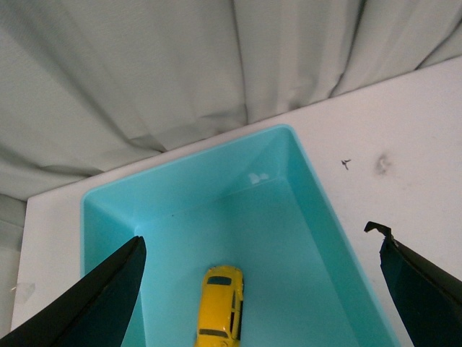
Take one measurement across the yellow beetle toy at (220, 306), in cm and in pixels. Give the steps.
Physical size: about 4.6 cm
Edge pixels: (200, 305), (242, 309)
Apparent size = sqrt((242 - 200)^2 + (309 - 305)^2) = 42 px
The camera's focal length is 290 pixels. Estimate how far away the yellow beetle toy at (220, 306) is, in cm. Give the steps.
Distance from the camera = focal length * physical size / apparent size = 290 * 4.6 / 42 = 31.8 cm
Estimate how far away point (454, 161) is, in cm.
36.9
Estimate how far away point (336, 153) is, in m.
0.401
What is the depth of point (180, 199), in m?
0.364
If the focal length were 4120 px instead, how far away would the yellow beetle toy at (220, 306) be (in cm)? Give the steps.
Distance from the camera = focal length * physical size / apparent size = 4120 * 4.6 / 42 = 451.2 cm
